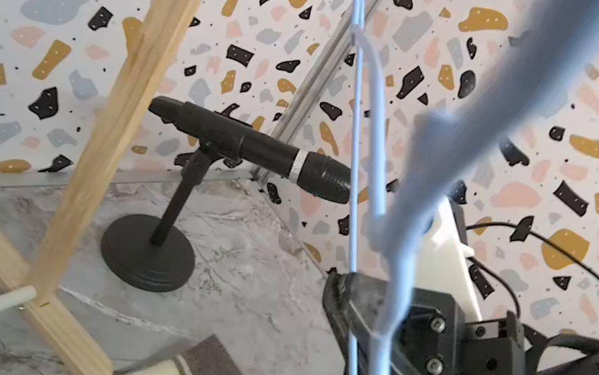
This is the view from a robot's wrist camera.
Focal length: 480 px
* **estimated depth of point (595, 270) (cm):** 61.7
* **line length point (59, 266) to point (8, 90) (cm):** 20.8
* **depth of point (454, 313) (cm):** 22.6
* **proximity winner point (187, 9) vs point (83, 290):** point (187, 9)
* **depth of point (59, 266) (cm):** 48.0
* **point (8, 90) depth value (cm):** 57.1
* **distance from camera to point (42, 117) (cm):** 61.8
